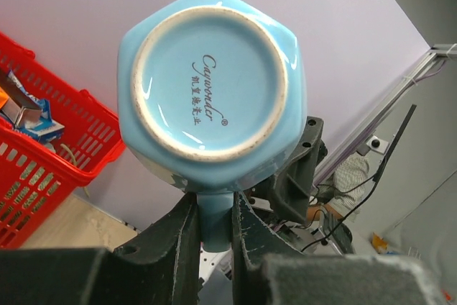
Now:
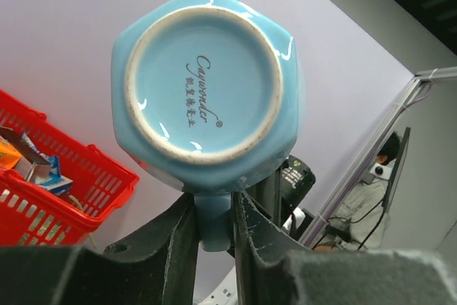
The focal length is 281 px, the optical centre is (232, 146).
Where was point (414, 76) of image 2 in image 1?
[431, 49]
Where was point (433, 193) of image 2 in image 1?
[419, 163]
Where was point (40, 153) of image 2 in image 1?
[29, 95]
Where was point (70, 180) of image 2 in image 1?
[62, 126]
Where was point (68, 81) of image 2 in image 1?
[58, 17]
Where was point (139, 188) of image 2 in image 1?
hidden
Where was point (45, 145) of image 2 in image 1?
[34, 86]
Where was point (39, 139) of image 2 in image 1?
[27, 79]
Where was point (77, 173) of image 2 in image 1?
[69, 118]
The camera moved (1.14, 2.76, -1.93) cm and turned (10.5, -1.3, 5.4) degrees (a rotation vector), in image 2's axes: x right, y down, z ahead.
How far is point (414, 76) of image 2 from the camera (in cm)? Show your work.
In image 1: (431, 49)
Lens distortion: small
Without the rotation = (431, 49) rotated by (-10.5, 1.3, -5.4) degrees = (423, 85)
Shift in x = 423 − 414 = 9 px, too small to triangulate
Estimated depth ≈ 81.6 cm
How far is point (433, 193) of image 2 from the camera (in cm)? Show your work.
In image 1: (419, 163)
Lens distortion: small
Without the rotation = (419, 163) rotated by (-10.5, 1.3, -5.4) degrees = (436, 198)
Shift in y = 198 − 193 = 5 px, too small to triangulate
Estimated depth ≈ 234.3 cm
